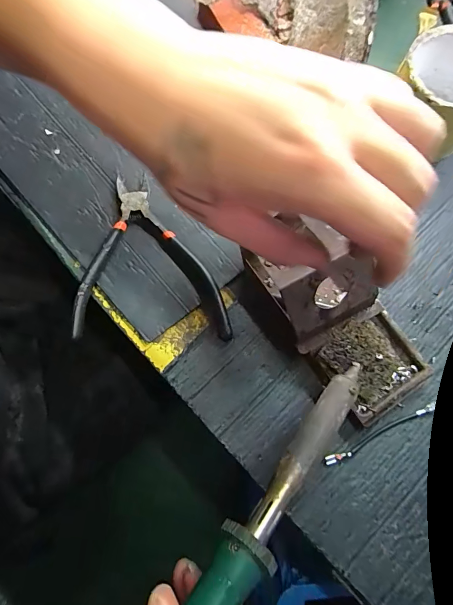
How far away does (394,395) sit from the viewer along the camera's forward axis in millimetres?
287

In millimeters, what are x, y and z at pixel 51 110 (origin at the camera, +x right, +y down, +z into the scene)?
(-163, -178, 343)

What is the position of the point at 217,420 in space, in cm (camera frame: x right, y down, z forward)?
(-0.7, 9.3, 29.1)

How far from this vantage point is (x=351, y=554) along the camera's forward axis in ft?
0.861

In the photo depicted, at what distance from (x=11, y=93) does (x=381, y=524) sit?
48.2cm

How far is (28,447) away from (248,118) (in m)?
0.382

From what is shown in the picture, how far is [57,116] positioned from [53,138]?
0.023m

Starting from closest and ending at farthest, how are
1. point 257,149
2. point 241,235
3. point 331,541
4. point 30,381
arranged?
1. point 257,149
2. point 241,235
3. point 331,541
4. point 30,381

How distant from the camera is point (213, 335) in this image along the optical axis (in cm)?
30.6

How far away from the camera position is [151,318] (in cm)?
30.8

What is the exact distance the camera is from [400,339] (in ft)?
0.961

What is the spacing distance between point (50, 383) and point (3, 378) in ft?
0.144

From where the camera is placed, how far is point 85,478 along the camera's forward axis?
40.9cm

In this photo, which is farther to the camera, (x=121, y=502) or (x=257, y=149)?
(x=121, y=502)

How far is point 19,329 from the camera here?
399 mm

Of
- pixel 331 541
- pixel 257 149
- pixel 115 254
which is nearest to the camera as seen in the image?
pixel 257 149

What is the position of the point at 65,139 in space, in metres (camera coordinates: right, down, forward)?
(-0.148, -0.149, 0.339)

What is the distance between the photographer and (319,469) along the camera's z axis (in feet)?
0.936

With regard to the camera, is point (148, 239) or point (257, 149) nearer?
point (257, 149)

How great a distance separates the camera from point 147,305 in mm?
311

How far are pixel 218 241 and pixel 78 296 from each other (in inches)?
4.93

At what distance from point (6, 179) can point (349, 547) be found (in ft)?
1.333
